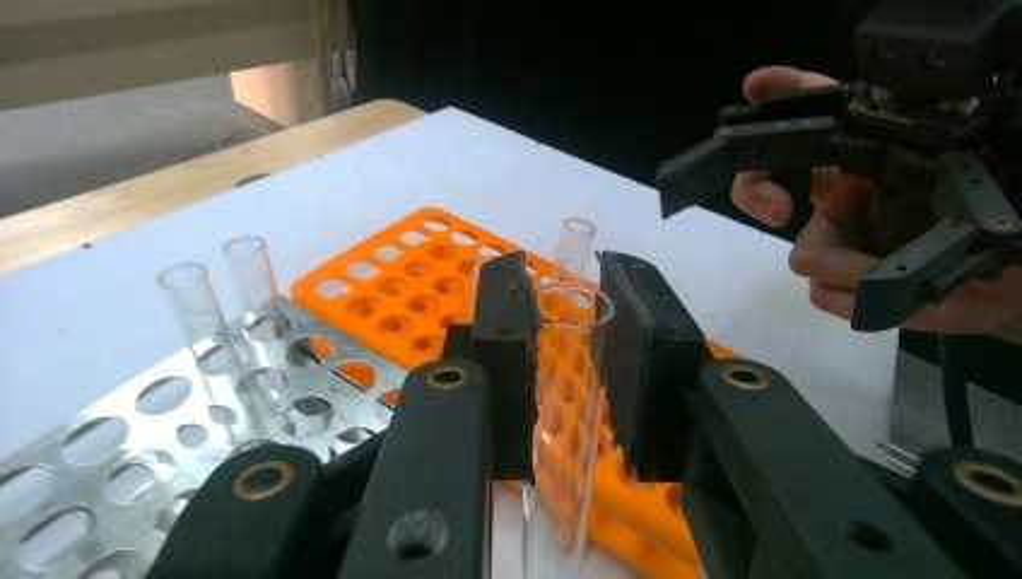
(1) length the test tube at (181, 281) please
A rough figure will do.
Solution: 45mm.
(2) Guess how far the test tube at (181, 281) is from the lens. A rough figure will do.
Solution: 180mm.
